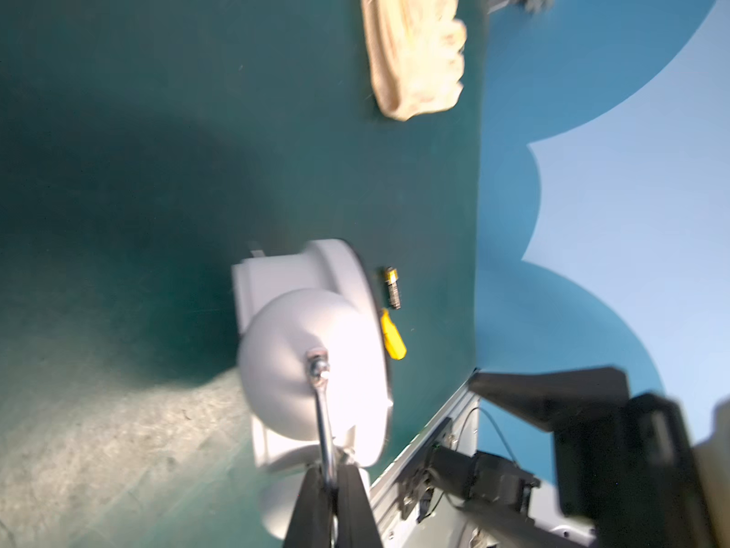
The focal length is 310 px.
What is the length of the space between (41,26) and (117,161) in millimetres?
51

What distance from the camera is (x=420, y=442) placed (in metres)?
0.470

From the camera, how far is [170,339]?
166 millimetres

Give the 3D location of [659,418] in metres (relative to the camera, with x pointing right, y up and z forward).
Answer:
(0.165, -0.077, 0.185)

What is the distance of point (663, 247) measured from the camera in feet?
1.766

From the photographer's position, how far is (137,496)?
15.3cm

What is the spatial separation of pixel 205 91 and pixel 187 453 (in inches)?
8.11

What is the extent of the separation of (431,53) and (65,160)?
40.0 centimetres

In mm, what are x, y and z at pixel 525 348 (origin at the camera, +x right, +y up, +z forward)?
(329, -148, 661)

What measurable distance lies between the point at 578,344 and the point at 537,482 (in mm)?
292

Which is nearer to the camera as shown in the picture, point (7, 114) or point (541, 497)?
point (7, 114)

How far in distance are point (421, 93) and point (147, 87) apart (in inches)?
12.30

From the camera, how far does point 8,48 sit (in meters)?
0.114

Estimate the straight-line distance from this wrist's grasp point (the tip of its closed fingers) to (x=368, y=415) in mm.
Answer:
35

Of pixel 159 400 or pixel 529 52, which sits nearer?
pixel 159 400

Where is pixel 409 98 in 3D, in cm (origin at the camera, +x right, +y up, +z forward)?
(4.7, 18.1, 35.9)

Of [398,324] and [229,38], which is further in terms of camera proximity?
[398,324]

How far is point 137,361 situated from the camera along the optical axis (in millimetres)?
152

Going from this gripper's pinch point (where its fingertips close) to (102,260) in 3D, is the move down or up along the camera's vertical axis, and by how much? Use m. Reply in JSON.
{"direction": "up", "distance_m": 0.062}

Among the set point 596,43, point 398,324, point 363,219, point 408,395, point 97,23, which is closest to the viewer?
point 97,23

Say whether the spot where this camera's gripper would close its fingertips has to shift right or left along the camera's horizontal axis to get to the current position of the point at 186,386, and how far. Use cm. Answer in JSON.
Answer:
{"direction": "left", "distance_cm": 10.1}

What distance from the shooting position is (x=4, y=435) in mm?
112

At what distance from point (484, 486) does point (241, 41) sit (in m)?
0.532

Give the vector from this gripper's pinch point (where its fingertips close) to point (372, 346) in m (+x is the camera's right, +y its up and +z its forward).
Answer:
(0.011, 0.027, 0.036)

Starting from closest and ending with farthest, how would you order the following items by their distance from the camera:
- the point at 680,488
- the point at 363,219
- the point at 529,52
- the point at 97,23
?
the point at 97,23
the point at 680,488
the point at 363,219
the point at 529,52

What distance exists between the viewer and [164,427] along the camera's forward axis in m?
0.165

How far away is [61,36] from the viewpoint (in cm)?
12.7
